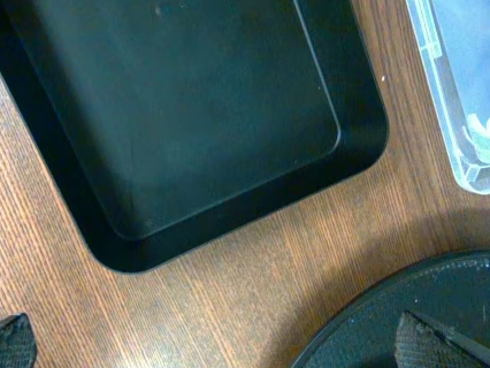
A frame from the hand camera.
### Find the left/right offset of the black rectangular tray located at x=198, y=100 relative to the tips of the gripper.
left 0.5 inches

### Along the approach axis, how far is the black rectangular tray ahead of the jaws?
6.8 inches

